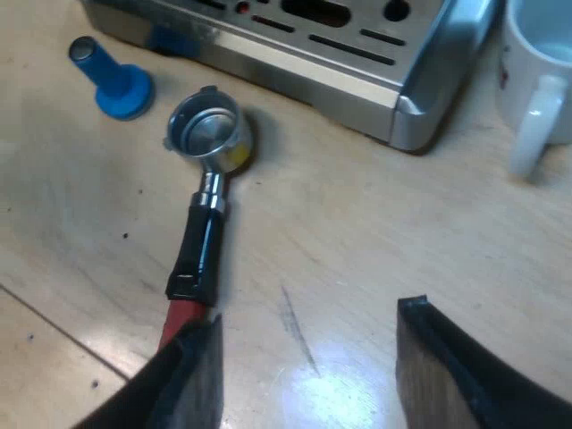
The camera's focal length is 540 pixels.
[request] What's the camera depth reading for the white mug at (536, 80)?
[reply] 31.8cm
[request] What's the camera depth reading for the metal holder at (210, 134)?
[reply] 42.2cm
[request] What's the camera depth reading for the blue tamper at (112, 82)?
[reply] 44.1cm
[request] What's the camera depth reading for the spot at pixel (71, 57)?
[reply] 41.4cm
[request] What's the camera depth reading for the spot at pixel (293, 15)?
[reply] 39.4cm
